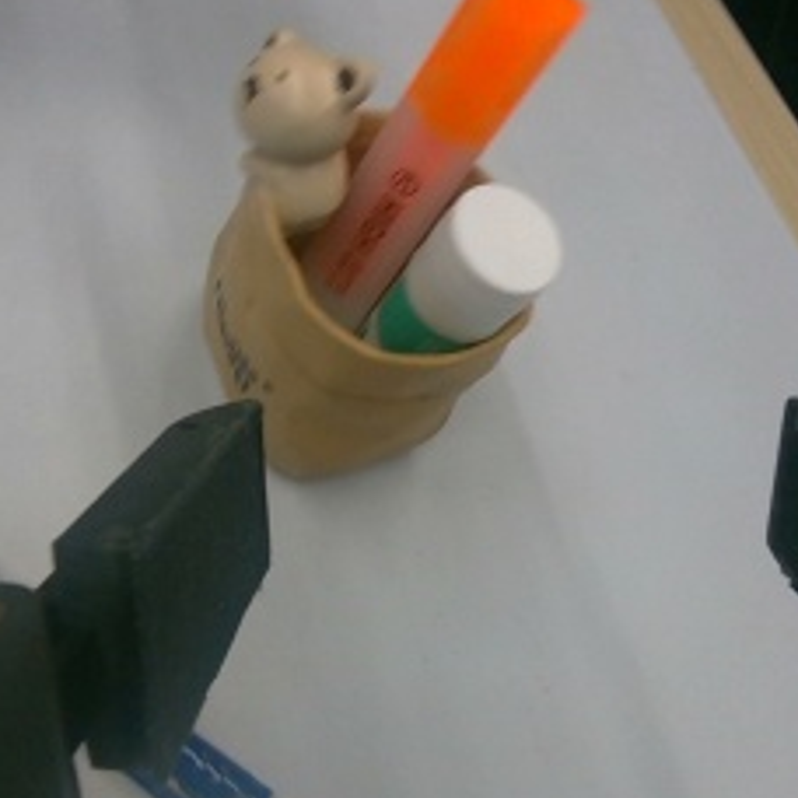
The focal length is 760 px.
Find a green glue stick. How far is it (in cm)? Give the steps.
Pixel: (484, 264)
Edges: (425, 242), (507, 323)
Apparent span = sqrt((507 - 425)^2 + (323 - 242)^2) = 115 px
True span: about 2.4 cm
Depth = focal length * true span / apparent span = 760 * 2.4 / 115 = 15.9 cm
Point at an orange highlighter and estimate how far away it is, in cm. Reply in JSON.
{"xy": [516, 19], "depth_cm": 16.5}
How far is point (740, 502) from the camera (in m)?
0.288
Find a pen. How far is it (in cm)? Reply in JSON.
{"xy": [222, 785], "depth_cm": 17.5}
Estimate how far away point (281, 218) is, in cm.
17.4
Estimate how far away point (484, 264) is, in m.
0.151
